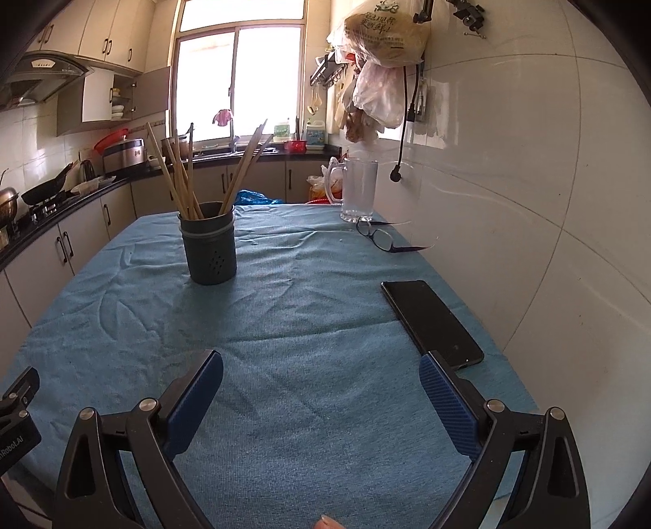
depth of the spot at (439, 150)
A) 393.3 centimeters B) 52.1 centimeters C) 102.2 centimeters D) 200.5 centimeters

B

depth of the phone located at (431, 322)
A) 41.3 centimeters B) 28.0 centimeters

B

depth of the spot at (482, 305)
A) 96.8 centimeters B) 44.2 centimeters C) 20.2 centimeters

B

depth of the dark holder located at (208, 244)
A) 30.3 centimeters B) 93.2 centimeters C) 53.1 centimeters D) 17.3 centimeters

A

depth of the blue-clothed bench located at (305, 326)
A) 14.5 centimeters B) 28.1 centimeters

B

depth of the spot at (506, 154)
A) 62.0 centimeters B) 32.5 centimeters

B

